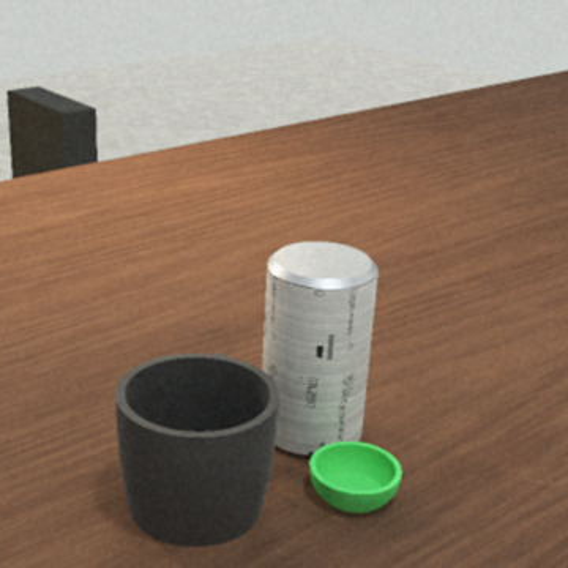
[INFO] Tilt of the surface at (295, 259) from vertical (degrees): 90
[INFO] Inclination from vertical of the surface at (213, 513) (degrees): 7
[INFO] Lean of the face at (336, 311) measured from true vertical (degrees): 0
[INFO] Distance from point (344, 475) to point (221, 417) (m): 0.083
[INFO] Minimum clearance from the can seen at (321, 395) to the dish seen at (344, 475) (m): 0.008
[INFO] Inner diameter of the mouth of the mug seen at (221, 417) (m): 0.080
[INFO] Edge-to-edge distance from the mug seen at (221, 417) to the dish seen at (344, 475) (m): 0.026
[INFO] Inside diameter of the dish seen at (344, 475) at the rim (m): 0.047
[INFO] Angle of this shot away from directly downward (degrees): 66
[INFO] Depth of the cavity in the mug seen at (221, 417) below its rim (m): 0.072
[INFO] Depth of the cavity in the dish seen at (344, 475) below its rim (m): 0.016
